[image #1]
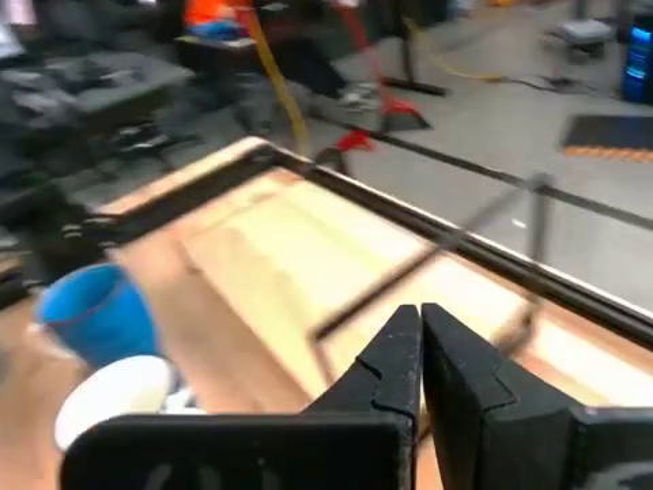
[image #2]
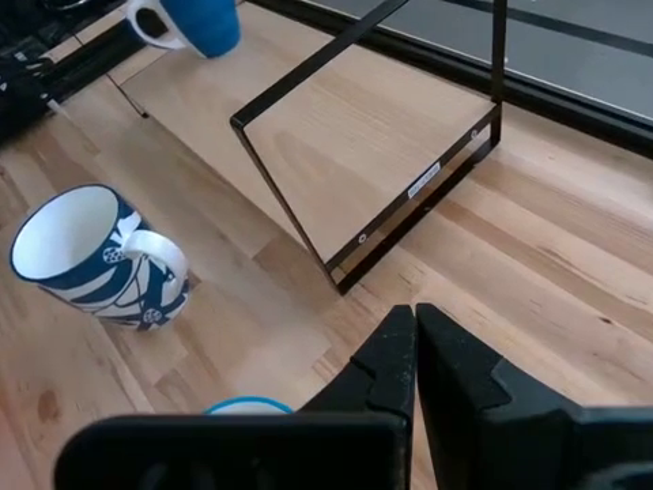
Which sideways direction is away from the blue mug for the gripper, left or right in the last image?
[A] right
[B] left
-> A
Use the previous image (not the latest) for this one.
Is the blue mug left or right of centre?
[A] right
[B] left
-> B
